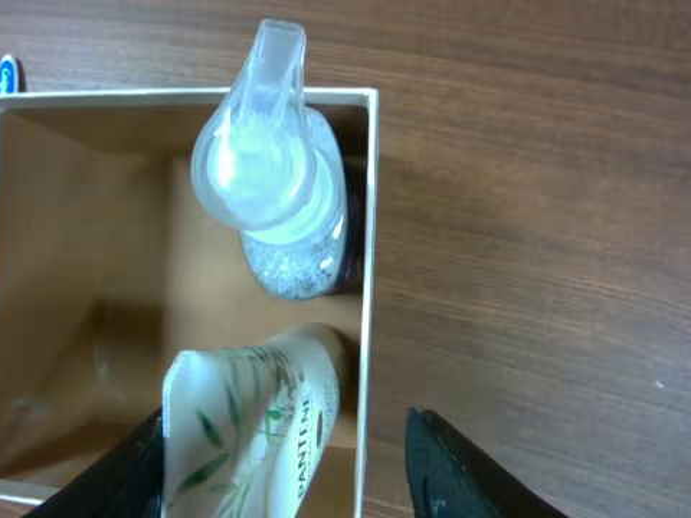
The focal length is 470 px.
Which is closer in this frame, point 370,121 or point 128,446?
point 128,446

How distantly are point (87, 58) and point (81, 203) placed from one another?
0.113 metres

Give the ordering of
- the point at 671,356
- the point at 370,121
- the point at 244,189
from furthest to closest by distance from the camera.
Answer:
the point at 671,356 → the point at 370,121 → the point at 244,189

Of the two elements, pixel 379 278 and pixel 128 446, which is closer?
pixel 128 446

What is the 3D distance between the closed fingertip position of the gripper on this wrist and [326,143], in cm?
12.2

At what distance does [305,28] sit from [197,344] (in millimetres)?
214

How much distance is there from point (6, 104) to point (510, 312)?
0.940 ft

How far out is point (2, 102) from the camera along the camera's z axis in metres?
0.204

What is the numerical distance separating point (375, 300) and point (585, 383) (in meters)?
0.128

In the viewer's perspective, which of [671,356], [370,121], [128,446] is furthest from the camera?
[671,356]

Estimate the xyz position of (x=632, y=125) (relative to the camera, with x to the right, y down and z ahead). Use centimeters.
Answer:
(16.4, -7.7, 28.1)

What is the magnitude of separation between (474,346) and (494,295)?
3.2 centimetres

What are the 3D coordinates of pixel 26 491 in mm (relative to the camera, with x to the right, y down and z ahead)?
(-147, 107, 202)

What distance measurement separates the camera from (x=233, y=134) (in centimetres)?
12.5

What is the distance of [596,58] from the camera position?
28.3 centimetres

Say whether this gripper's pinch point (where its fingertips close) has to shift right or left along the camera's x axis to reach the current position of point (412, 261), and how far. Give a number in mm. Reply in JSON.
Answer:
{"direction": "right", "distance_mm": 48}

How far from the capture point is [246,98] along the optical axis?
125mm

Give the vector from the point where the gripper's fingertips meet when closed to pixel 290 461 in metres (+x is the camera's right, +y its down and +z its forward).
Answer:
(-0.007, 0.019, 0.028)

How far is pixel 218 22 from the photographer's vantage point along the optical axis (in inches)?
11.79

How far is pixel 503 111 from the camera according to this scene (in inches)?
11.25

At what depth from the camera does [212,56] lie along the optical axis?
0.981 ft

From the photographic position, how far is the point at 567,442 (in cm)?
27.8

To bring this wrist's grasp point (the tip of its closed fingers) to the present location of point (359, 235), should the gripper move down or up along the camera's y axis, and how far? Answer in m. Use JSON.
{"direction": "up", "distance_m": 0.045}

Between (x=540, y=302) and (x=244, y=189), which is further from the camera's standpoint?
(x=540, y=302)

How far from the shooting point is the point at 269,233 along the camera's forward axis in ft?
0.535

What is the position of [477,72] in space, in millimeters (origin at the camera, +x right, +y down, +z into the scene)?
(79, -112, 287)

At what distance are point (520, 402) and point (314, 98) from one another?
0.683ft
